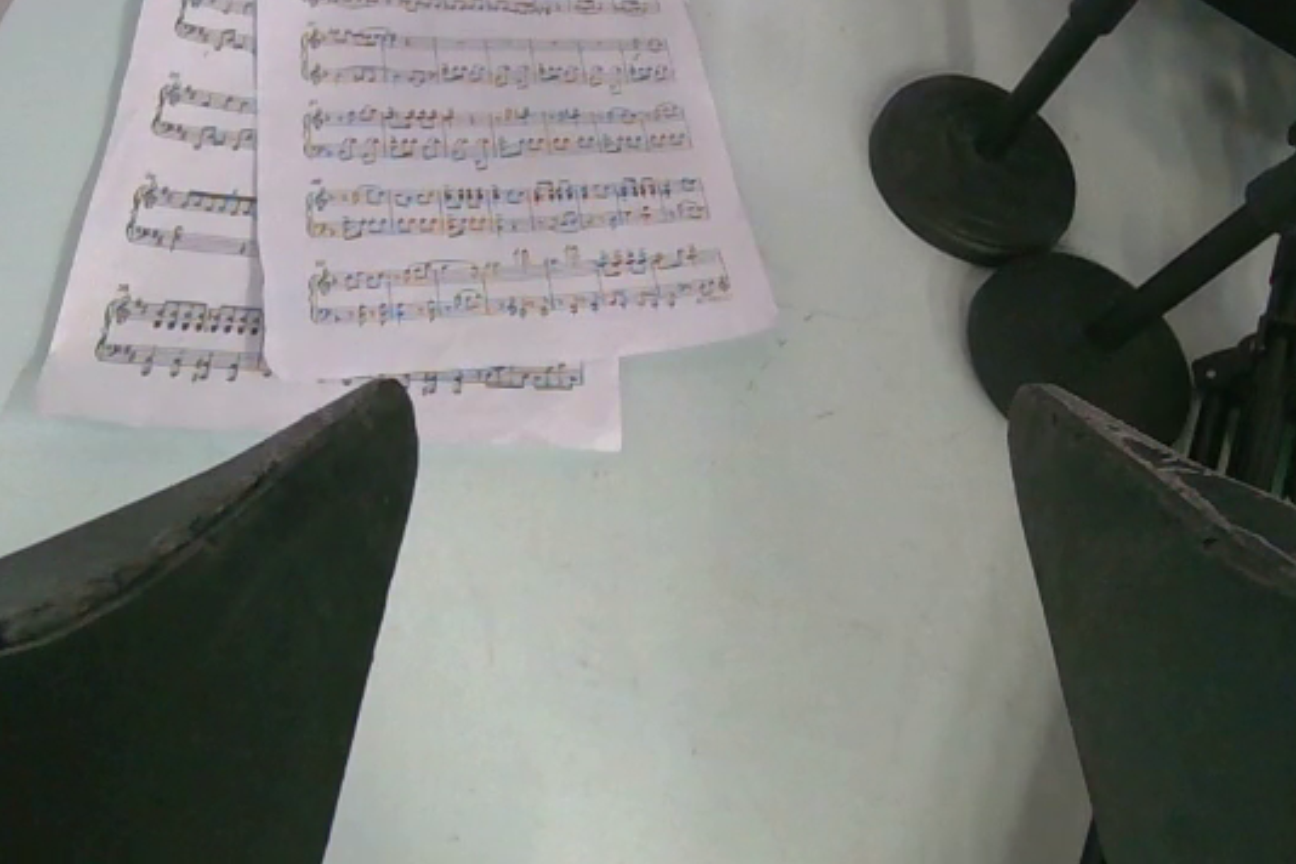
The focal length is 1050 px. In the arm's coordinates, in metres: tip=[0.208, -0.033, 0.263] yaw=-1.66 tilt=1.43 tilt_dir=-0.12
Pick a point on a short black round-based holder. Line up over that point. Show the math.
Short black round-based holder: at (972, 168)
Going straight down, the gripper lands at: (524, 709)
Error right in the image ≈ 0.194 m
Error up in the image ≈ 0.257 m
Image right, in the arm's axes = (cos(yaw), sin(yaw)) = (cos(-1.66), sin(-1.66)) = (-0.089, -0.996)
Image up, in the arm's axes = (-sin(yaw), cos(yaw)) = (0.996, -0.089)
Move = error right · image right + error up · image up = 0.194 · (-0.089, -0.996) + 0.257 · (0.996, -0.089) = (0.239, -0.216) m
Goal = tip + move = (0.208, -0.033) + (0.239, -0.216) = (0.447, -0.249) m
Length of the move = √(0.239² + (-0.216)²) = 0.322 m
Lined up before moving (within 0.02 m)? 0.322 ≥ 0.02, so no
